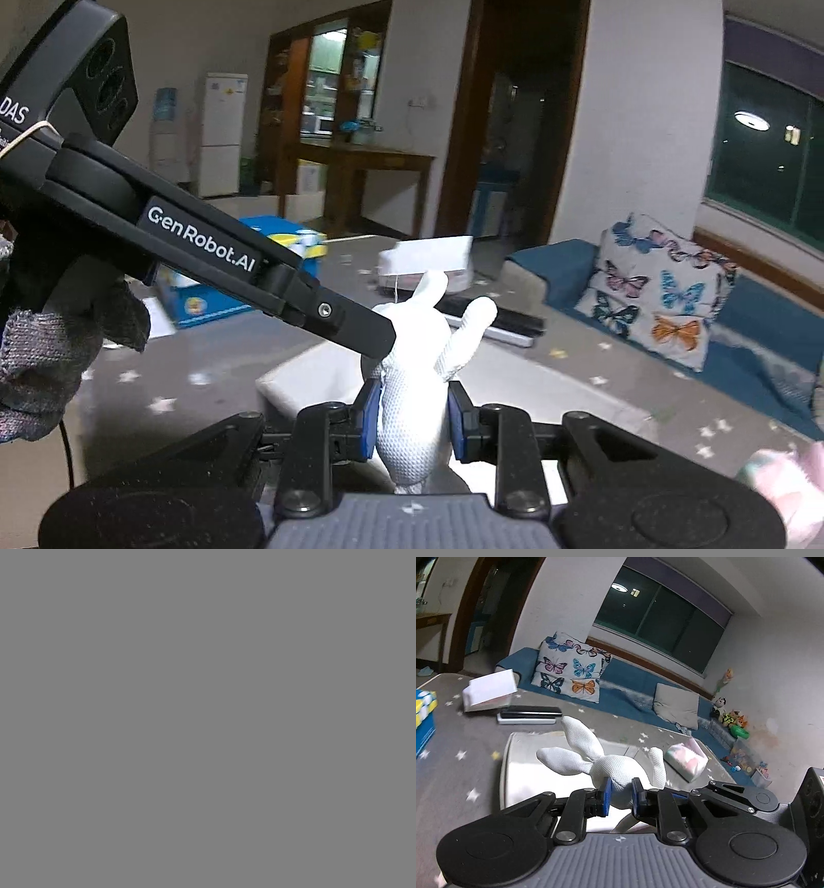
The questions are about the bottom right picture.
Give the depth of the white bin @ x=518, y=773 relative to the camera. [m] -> The white bin @ x=518, y=773 sits 0.31 m from the camera.
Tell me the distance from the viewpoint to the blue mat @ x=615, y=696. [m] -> The blue mat @ x=615, y=696 appears at a camera distance of 1.94 m.
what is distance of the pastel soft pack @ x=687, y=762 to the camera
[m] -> Looking through the camera, the pastel soft pack @ x=687, y=762 is about 0.53 m away.
